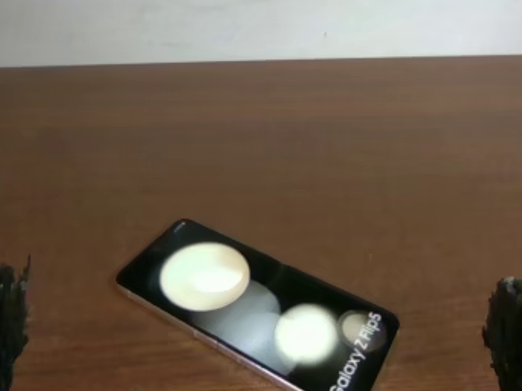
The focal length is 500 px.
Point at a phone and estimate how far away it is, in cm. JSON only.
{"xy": [298, 330], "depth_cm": 28.6}
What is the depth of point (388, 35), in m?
0.626
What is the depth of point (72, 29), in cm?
58.5
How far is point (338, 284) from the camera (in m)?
0.318
